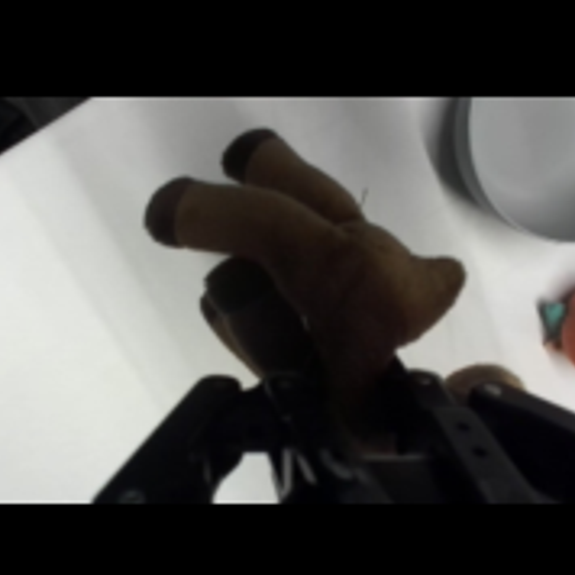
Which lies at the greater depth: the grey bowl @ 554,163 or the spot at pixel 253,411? The grey bowl @ 554,163 is further.
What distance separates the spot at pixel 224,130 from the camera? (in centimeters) The depth is 31.8 centimeters.
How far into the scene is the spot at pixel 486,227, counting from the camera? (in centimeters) Roughly 34.5 centimeters from the viewpoint.
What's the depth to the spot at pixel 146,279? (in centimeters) It's roughly 33.5 centimeters from the lens.
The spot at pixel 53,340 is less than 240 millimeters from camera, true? no
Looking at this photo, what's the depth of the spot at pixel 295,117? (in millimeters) Close to 319 millimeters.
